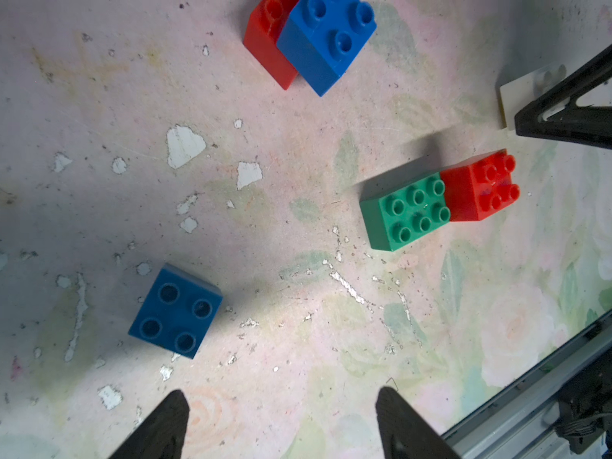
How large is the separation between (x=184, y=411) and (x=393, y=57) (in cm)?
20.9

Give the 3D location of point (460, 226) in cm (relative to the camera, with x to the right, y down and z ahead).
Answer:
(11.5, -0.1, 20.8)

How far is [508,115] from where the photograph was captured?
0.712 feet

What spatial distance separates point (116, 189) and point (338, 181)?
0.12 m

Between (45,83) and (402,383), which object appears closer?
(45,83)

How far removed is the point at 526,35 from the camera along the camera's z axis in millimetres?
226

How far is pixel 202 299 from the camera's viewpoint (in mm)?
112

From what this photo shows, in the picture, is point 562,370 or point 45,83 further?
point 562,370

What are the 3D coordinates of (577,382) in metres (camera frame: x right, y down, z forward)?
(0.269, 0.144, 0.277)

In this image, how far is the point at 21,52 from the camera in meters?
0.10

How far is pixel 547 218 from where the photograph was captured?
0.25 m

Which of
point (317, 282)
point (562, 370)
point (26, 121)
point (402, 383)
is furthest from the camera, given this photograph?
point (562, 370)

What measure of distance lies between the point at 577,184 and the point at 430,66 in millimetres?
193

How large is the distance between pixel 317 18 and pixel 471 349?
24.2 cm

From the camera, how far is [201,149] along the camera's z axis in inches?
5.14

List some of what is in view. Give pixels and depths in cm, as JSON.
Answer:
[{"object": "lone blue brick", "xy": [175, 312], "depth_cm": 11.1}]

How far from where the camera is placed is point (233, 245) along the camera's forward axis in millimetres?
139

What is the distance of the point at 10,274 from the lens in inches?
3.92
